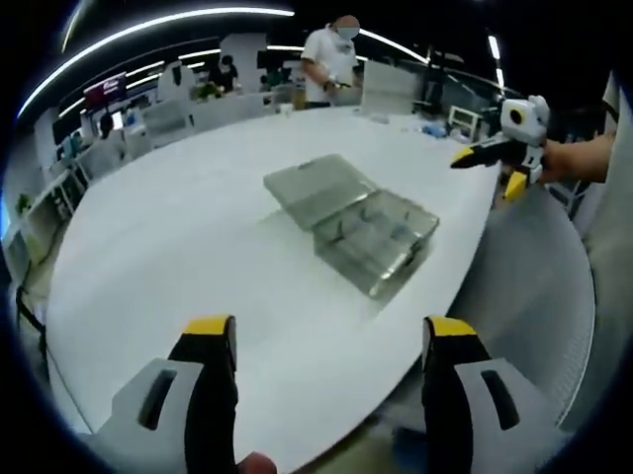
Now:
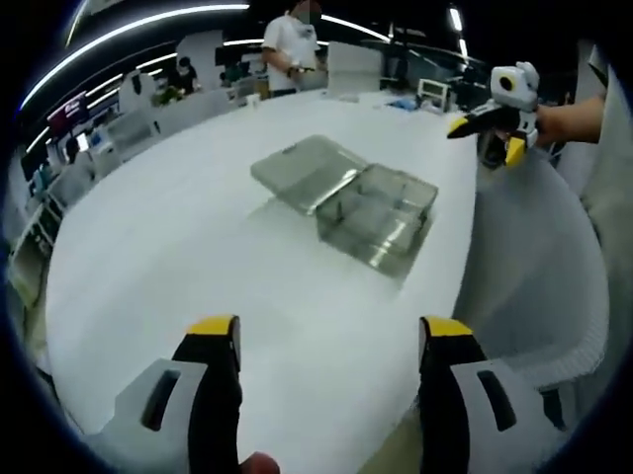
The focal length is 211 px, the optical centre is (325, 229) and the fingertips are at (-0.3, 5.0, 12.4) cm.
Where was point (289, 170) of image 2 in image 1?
[300, 185]
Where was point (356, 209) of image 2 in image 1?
[354, 231]
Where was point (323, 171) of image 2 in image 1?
[332, 190]
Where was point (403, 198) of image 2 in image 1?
[405, 225]
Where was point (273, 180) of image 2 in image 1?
[283, 193]
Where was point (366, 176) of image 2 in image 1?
[372, 200]
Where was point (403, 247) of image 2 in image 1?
[392, 273]
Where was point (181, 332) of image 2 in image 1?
[177, 329]
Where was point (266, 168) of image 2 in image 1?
[279, 181]
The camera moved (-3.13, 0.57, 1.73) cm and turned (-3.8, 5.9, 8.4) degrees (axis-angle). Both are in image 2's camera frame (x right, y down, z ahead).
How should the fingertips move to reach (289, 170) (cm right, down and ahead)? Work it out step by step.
Match in image 1: (300, 185)
Lens distortion: small
Corrected for the turn = (300, 185) rotated by (3.8, -5.9, -8.4) degrees = (270, 175)
Shift in x = 270 − 289 = -19 px
Pixels from centre = 270 − 325 = -55 px
Depth = (focal length × move right − pixels from centre × move ahead) / shift = (211 × (-3.13) − (-55) × 1.73) / (-19) = (-660.43 − (-95.15)) / (-19) = -565.28 / (-19) = 29.8 cm
Right of the camera ≈ -5.3 cm
Down from the camera ≈ -8.7 cm
Offset = (right, down, depth) − fingertips = (-5.3, -8.7, 29.8) − (-0.3, 5.0, 12.4) = (-5.0, -13.7, 17.4) cm
If I closed now, would that point be between the fingertips? no
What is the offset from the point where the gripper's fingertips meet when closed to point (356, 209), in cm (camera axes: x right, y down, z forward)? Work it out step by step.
Match in image 1: (354, 231)
Lens distortion: small
Corrected for the turn = (354, 231) rotated by (3.8, -5.9, -8.4) degrees = (331, 214)
Shift in x = 331 − 356 = -25 px
Pixels from centre = 331 − 325 = 6 px
Depth = (focal length × move right − pixels from centre × move ahead) / shift = (211 × (-3.13) − 6 × 1.73) / (-25) = (-660.43 − 10.38) / (-25) = -670.81 / (-25) = 26.8 cm
Right of the camera = (x − centre x) × depth / focal length = (356 − 325) × 26.8 / 211 = 3.9 cm
Down from the camera = (y − centre y) × depth / focal length = (209 − 229) × 26.8 / 211 = -2.5 cm
Offset = (right, down, depth) − fingertips = (3.9, -2.5, 26.8) − (-0.3, 5.0, 12.4) = (4.2, -7.5, 14.4) cm
If I closed now, would that point be between the fingertips? no
